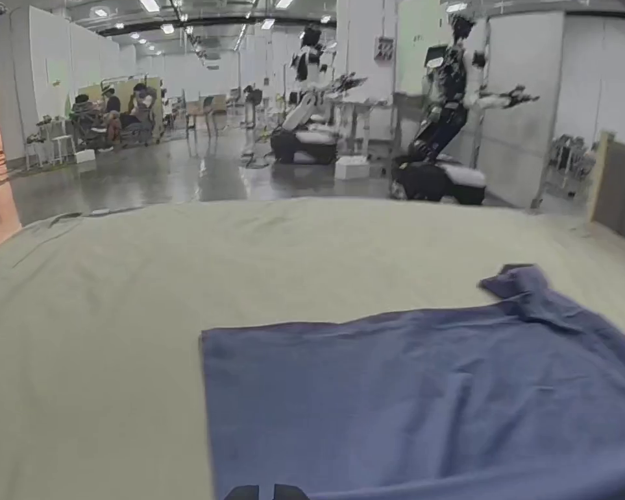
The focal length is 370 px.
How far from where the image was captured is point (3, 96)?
15.825ft

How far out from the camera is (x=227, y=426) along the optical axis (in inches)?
11.27

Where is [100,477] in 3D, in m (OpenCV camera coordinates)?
(-0.168, 0.175, 0.218)

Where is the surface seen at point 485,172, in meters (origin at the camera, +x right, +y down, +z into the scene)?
(1.699, -0.826, 3.426)

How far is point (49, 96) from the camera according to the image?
17.770 feet

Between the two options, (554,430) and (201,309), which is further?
(201,309)

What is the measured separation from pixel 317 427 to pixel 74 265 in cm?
54.6

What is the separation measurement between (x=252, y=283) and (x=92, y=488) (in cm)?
36.4

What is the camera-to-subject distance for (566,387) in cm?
35.8

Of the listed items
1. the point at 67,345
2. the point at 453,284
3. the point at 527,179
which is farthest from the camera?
the point at 527,179

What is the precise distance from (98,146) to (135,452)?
6.618m

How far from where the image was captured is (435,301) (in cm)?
52.7

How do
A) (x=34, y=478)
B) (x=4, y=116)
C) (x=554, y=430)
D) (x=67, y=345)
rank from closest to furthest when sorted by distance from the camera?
(x=34, y=478) < (x=554, y=430) < (x=67, y=345) < (x=4, y=116)

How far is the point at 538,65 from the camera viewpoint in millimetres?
2495

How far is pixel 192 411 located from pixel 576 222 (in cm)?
145.8

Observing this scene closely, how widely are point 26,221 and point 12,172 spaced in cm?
396.5

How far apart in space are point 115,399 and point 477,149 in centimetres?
390.2

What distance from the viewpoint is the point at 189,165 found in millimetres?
4180

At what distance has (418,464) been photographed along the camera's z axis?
25.8 centimetres

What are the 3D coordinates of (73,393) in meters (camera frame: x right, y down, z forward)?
(-0.245, 0.138, 0.301)

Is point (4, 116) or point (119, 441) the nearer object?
point (119, 441)

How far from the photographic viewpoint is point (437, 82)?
8.757 ft

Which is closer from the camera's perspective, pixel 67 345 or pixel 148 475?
pixel 148 475
